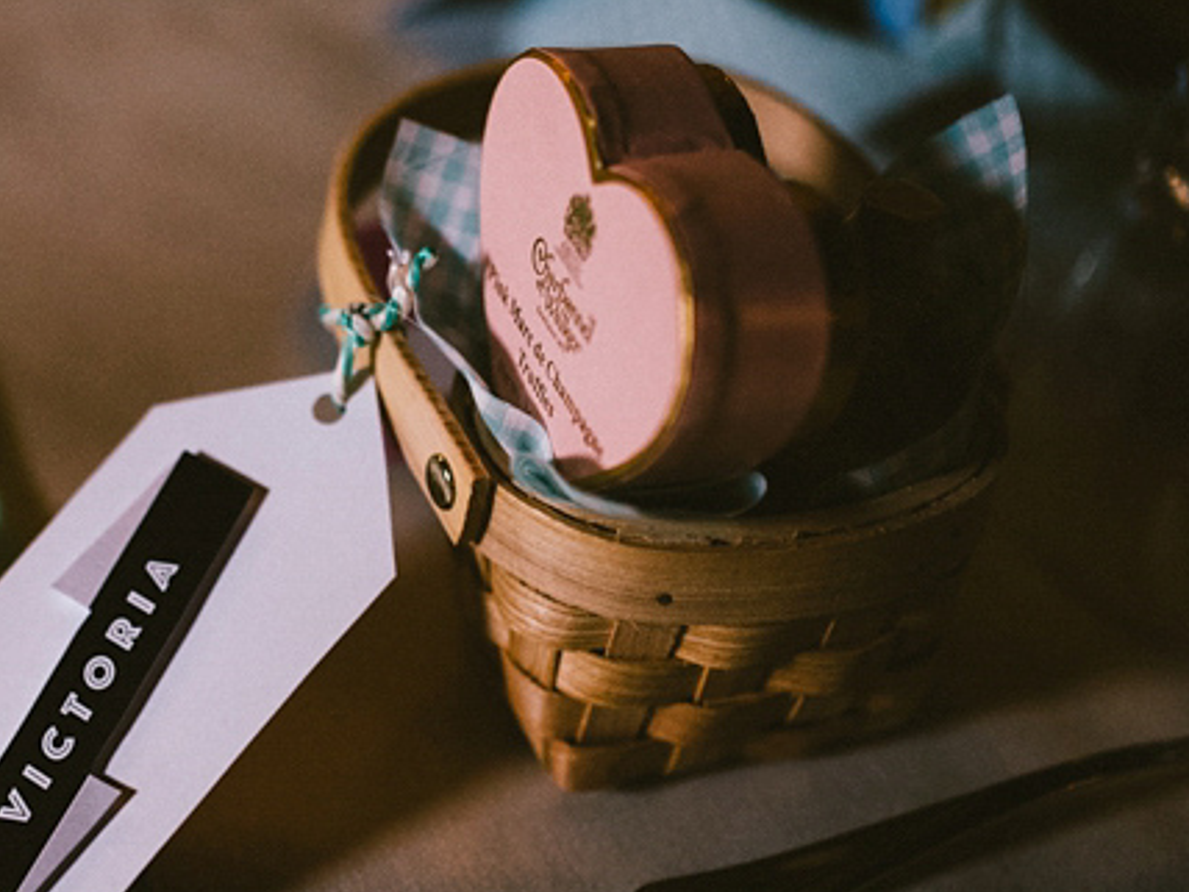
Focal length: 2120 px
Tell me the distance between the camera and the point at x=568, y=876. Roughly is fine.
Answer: 377 mm
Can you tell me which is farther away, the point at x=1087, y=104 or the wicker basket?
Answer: the point at x=1087, y=104
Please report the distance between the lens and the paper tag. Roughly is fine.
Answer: 355 mm
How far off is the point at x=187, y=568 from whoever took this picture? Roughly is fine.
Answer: 363 mm
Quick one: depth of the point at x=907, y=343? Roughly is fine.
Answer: 346 mm
